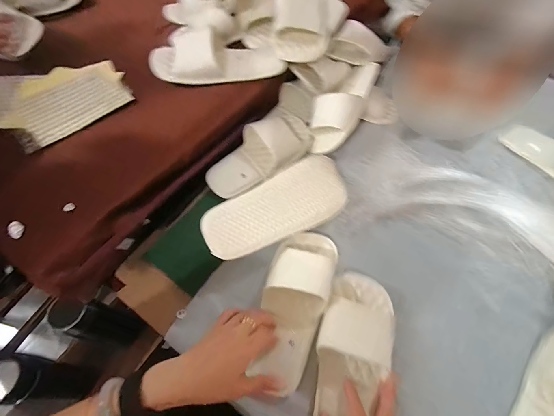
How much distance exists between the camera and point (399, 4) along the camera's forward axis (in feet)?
2.617

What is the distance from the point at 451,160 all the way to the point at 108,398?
2.222ft

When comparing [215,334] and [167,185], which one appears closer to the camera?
[215,334]

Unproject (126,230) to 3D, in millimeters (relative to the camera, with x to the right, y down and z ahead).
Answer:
(-224, 33, 431)

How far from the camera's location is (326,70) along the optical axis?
0.613m

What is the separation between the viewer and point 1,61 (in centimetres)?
59.0

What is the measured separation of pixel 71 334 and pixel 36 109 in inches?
15.75

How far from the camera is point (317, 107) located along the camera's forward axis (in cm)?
58.5

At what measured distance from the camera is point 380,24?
0.832 meters

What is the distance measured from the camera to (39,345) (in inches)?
40.87

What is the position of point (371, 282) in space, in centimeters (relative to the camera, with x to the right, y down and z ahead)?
(14.4, 11.3, 44.2)

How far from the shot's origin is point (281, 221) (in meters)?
0.466

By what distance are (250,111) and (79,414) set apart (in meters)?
0.516

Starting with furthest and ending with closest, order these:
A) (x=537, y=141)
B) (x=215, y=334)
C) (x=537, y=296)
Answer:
1. (x=537, y=141)
2. (x=537, y=296)
3. (x=215, y=334)

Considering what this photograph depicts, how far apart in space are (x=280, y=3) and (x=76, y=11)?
0.605 meters

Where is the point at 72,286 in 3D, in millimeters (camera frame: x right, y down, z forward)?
(-277, 106, 393)

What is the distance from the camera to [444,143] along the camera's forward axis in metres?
0.623

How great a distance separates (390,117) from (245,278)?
0.490 meters

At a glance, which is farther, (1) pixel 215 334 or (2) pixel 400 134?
(2) pixel 400 134

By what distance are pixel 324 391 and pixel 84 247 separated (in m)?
0.375

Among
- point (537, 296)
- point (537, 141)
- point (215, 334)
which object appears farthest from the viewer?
point (537, 141)

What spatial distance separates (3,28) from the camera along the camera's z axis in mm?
570

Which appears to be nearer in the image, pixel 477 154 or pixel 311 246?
pixel 311 246
